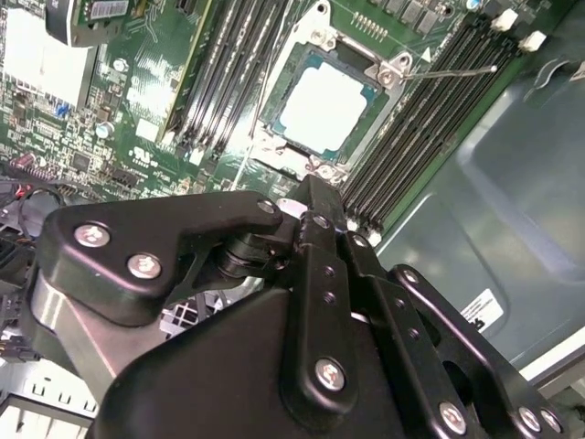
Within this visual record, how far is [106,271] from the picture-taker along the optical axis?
66mm

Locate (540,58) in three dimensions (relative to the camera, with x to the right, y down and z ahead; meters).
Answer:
(0.143, -0.091, 0.204)

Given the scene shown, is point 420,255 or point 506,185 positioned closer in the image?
point 506,185

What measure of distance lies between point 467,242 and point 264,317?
15.5 centimetres

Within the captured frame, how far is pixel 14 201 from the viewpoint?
10.39 inches

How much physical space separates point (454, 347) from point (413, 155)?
0.162m

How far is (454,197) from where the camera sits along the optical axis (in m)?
0.224

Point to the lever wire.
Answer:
(452,73)

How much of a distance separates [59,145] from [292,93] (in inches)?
6.59

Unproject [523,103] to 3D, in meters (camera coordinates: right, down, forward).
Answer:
(0.135, -0.066, 0.208)

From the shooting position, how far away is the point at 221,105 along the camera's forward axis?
229mm

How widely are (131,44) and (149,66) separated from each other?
0.015m

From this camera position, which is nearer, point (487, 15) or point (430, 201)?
point (487, 15)

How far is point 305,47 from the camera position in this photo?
0.210 m

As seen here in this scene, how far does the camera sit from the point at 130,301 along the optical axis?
0.067m

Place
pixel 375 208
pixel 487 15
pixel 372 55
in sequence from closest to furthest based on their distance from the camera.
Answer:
pixel 487 15, pixel 372 55, pixel 375 208

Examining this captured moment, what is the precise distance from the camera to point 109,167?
0.258 metres

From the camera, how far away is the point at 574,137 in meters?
0.166
